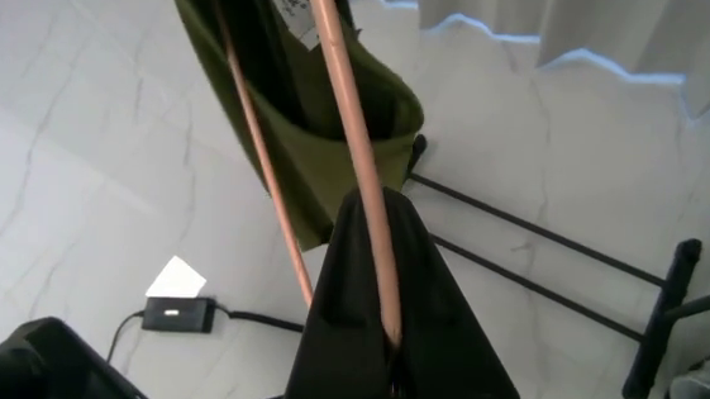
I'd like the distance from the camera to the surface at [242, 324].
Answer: 1.14 meters, roughly.
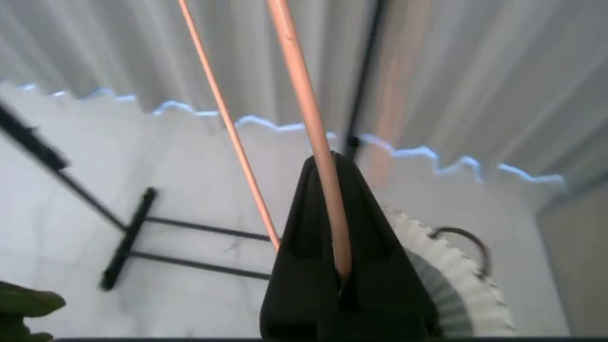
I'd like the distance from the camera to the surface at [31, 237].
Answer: 1.16 meters, roughly.
